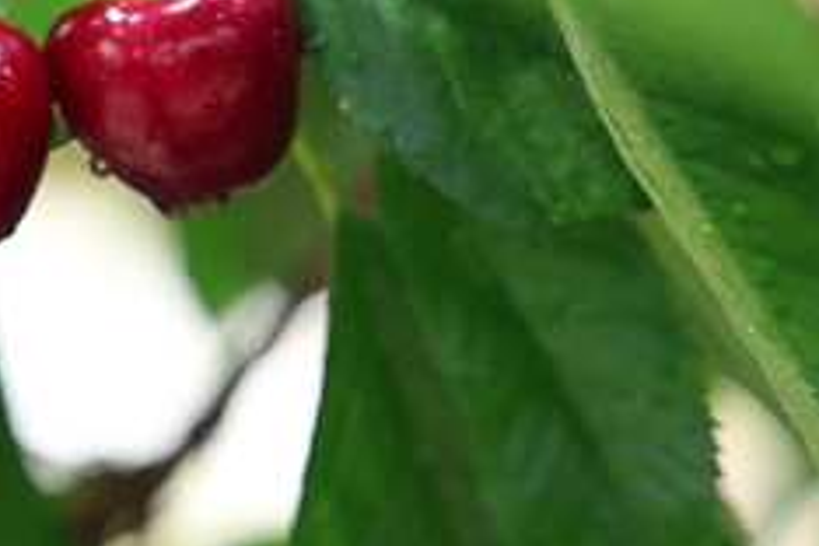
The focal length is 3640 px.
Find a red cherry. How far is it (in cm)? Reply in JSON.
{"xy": [183, 82], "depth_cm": 34.9}
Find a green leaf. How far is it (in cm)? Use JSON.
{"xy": [449, 64], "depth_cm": 35.6}
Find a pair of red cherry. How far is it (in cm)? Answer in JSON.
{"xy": [106, 82], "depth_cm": 35.1}
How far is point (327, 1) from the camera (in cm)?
36.4
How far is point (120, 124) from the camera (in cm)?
35.1
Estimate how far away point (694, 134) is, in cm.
32.6
